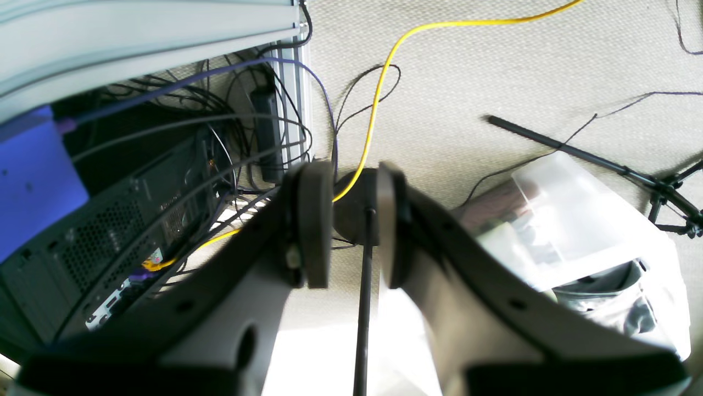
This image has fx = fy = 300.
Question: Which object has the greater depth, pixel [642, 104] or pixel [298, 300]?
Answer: pixel [298, 300]

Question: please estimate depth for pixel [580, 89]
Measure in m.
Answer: approx. 0.573 metres

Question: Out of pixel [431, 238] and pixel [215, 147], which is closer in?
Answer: pixel [431, 238]

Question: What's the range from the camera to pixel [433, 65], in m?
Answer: approx. 0.571 metres

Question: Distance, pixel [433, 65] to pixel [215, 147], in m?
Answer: approx. 0.473 metres

